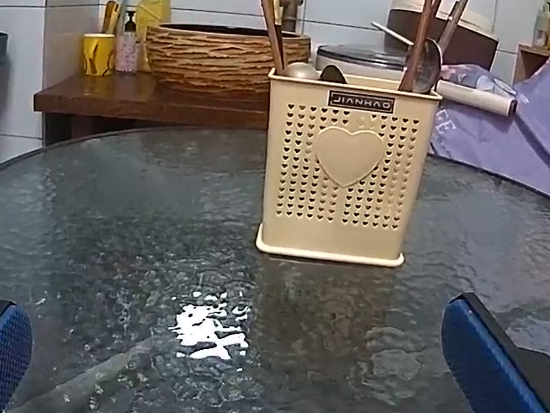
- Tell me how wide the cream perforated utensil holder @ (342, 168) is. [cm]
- approximately 13.2 centimeters
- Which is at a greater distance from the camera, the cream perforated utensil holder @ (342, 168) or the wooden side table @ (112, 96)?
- the wooden side table
